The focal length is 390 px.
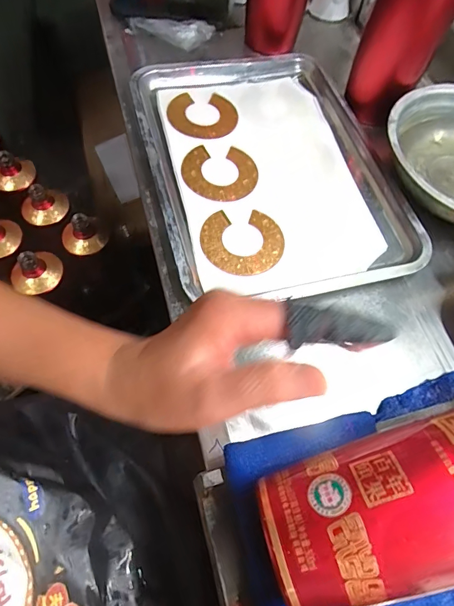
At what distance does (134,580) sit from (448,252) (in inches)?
16.50

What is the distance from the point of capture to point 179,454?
1.230 feet

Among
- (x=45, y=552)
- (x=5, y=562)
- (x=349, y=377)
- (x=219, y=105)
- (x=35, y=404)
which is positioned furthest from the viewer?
(x=219, y=105)

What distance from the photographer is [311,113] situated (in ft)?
1.630

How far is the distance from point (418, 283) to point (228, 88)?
0.336 meters

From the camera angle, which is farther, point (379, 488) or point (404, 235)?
point (404, 235)

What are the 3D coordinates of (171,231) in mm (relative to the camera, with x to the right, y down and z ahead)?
(-53, -68, 377)

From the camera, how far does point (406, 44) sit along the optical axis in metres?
0.427

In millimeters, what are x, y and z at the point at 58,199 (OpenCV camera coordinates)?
(-281, -172, 657)

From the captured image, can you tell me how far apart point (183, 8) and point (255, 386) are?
2.191ft

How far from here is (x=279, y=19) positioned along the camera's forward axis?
51.9cm

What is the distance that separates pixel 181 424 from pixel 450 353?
293 millimetres

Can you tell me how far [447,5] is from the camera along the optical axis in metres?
0.396

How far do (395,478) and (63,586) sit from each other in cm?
21.1

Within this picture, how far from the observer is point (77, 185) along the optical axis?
5.052 ft

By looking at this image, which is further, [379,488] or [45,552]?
[45,552]

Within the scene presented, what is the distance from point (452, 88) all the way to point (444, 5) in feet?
0.320

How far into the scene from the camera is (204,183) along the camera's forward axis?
43.3 cm

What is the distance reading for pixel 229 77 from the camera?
0.511 m

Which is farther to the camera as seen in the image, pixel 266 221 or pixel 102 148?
pixel 102 148

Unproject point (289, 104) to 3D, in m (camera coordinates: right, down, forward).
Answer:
(0.079, -0.250, 0.499)

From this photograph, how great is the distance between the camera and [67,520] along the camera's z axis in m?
0.268

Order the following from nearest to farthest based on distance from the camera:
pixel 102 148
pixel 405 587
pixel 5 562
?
pixel 405 587
pixel 5 562
pixel 102 148
